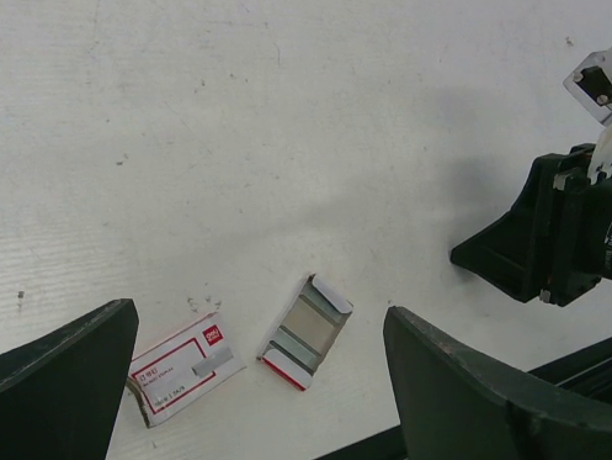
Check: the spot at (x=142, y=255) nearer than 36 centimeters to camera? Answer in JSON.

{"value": true}

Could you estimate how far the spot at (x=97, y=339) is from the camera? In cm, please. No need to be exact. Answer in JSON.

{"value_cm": 12}

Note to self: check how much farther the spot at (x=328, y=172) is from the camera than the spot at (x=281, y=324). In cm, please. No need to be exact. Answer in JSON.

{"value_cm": 5}

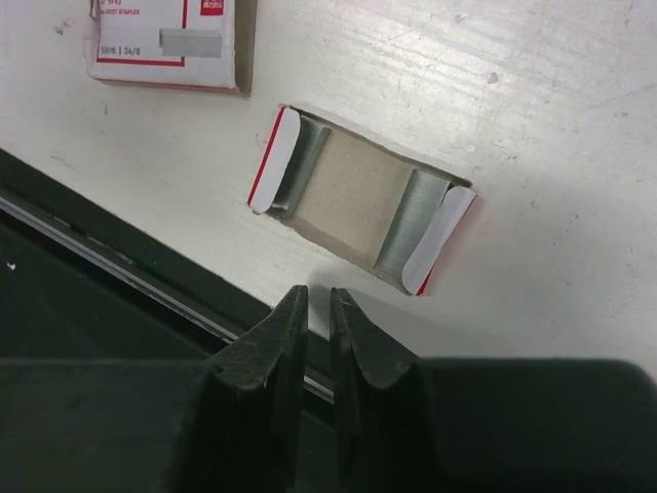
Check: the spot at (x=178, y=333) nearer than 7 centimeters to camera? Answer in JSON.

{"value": false}

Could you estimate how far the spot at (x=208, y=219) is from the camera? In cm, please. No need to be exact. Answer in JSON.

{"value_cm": 16}

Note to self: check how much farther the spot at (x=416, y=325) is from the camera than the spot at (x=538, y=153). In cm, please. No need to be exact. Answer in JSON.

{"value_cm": 2}

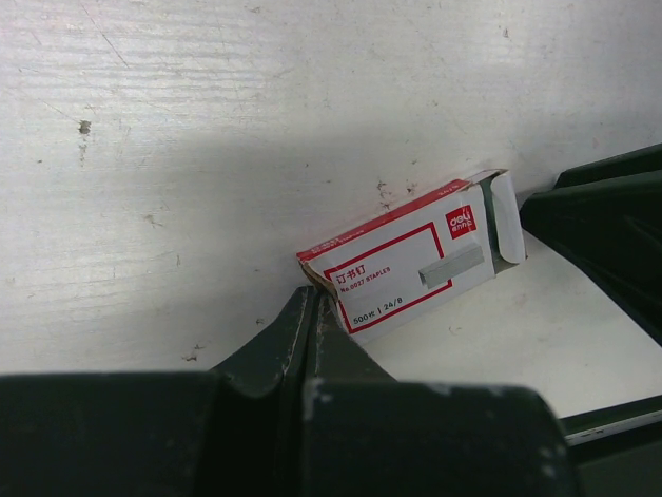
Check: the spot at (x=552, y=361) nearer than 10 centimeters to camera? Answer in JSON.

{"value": false}

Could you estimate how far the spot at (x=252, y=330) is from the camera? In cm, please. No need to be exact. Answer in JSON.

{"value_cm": 15}

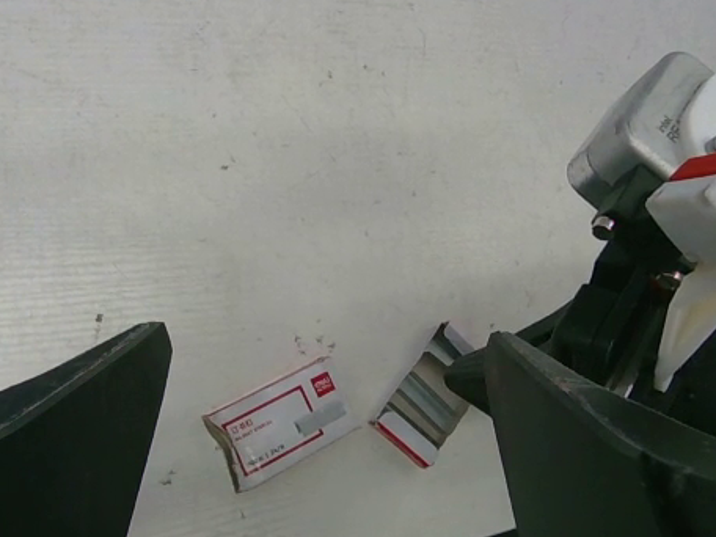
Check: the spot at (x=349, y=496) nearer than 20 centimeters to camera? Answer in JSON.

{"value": false}

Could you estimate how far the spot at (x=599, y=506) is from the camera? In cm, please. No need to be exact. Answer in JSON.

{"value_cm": 8}

